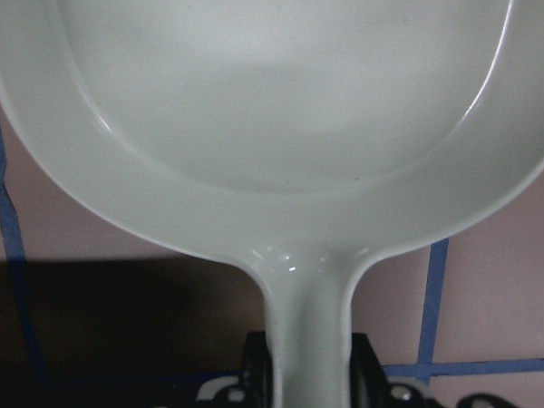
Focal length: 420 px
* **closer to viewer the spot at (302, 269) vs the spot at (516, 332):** the spot at (302, 269)
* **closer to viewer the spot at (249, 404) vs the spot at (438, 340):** the spot at (249, 404)
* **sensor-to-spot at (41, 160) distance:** 148 mm
